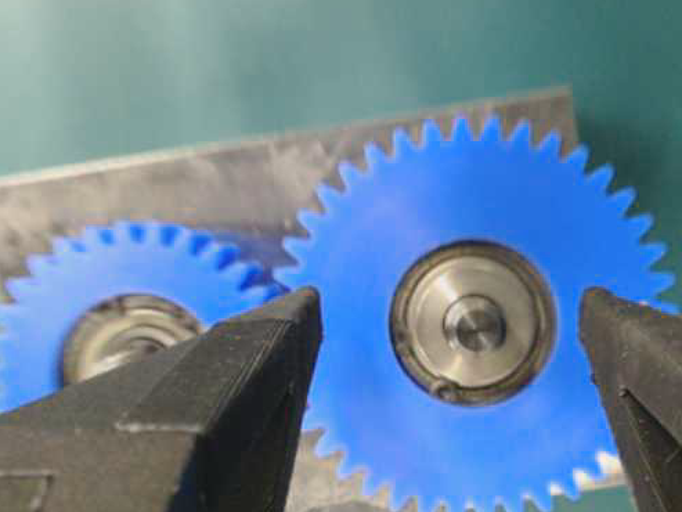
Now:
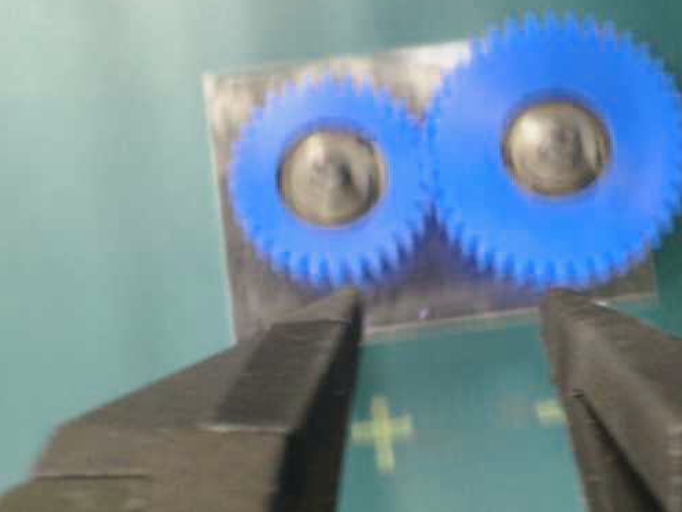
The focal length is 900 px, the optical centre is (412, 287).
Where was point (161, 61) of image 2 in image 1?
out of view
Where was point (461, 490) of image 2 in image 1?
out of view
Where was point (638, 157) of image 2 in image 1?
hidden
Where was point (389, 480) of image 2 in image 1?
out of view
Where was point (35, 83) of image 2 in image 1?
out of view
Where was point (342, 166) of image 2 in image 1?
hidden
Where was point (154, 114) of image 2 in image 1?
out of view
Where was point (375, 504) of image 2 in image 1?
out of view
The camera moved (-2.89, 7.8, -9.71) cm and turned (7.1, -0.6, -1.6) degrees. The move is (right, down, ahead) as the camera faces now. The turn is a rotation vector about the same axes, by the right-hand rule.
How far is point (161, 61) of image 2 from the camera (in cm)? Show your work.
In image 1: out of view, so can't triangulate
Depth: about 34.2 cm
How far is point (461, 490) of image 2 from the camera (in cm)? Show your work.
In image 1: out of view, so can't triangulate
Depth: about 33.2 cm
